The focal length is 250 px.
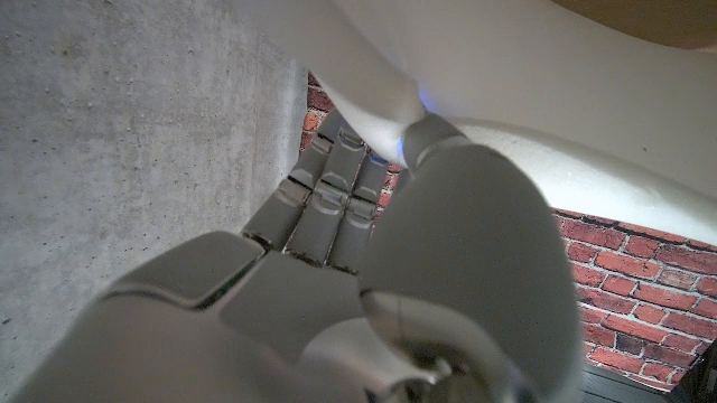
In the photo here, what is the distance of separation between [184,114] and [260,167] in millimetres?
322

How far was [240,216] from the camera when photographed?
31.46 inches

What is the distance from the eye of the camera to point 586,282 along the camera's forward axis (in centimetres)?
86.9

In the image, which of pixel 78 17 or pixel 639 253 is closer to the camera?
pixel 78 17

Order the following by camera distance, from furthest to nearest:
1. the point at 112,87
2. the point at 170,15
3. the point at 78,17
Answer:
1. the point at 170,15
2. the point at 112,87
3. the point at 78,17

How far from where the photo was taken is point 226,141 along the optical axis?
2.182 ft

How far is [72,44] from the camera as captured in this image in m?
0.340

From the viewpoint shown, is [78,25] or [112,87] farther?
[112,87]

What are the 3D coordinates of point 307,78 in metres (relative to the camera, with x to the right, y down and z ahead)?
(-0.192, -0.421, 0.861)

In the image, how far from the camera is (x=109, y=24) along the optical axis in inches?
14.71

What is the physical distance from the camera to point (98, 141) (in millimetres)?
392

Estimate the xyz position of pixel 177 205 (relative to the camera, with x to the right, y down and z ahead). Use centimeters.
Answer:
(-41.7, -1.0, 55.9)

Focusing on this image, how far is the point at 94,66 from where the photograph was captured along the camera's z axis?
36.8cm

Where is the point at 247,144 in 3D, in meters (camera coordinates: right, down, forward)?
(-0.349, -0.182, 0.749)

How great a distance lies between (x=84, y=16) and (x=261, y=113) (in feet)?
1.457

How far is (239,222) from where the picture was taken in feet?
2.626

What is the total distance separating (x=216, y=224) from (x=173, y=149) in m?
0.236

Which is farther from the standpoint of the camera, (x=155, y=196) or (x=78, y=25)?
(x=155, y=196)

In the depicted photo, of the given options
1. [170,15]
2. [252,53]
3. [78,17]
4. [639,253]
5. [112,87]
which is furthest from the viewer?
[639,253]

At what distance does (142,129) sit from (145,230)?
183 mm

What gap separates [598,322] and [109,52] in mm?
1478

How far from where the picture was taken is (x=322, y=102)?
2.856 ft

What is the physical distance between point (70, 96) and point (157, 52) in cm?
15.7
